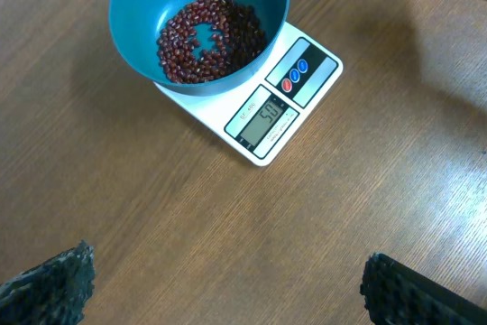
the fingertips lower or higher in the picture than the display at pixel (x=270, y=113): Lower
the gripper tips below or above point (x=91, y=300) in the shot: Above
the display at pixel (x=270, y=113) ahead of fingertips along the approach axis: 24.4 cm
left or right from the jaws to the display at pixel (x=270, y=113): Right
